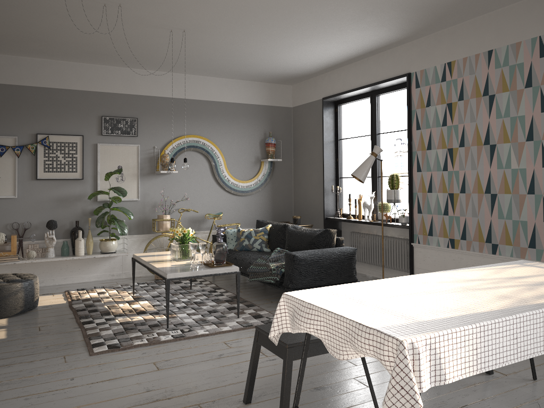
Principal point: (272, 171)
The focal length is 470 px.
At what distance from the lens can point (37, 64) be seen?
621 centimetres

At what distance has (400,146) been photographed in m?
49.0

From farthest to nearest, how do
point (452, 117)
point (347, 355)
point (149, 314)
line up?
point (452, 117)
point (149, 314)
point (347, 355)

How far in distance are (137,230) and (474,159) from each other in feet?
15.0

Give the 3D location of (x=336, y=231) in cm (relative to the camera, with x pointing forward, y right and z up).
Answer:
(543, 74, -69)

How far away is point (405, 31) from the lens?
5251mm

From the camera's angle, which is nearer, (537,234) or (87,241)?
(537,234)

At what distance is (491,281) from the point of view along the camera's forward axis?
2.49 meters

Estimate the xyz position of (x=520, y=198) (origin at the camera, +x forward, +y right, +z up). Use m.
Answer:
(4.39, 2.32, -0.25)

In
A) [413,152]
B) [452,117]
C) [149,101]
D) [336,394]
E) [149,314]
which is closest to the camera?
[336,394]

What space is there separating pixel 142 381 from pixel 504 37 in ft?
14.3

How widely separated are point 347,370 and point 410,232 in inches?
104

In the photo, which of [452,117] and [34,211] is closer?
[452,117]

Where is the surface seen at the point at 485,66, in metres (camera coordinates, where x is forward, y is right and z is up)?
(4.73, 2.15, 1.06)

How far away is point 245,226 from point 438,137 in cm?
350

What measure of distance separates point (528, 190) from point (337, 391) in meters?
2.67

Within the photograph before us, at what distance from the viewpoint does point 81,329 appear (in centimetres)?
426

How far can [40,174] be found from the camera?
6173mm

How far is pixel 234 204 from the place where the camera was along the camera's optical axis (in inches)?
295

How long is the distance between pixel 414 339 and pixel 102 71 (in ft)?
20.0

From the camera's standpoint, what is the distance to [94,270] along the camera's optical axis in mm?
6481

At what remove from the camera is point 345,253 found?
517 cm

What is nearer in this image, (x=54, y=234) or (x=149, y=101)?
(x=54, y=234)
